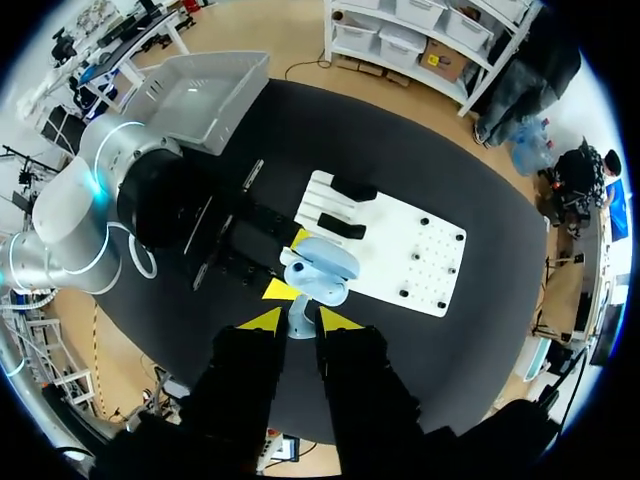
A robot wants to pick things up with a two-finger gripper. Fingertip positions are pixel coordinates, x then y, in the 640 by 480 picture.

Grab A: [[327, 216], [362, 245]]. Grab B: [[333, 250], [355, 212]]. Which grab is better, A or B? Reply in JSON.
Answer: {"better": "B", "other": "finger_hits_object"}

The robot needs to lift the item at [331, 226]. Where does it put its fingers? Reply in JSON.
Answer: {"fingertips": [[334, 242], [344, 216]]}

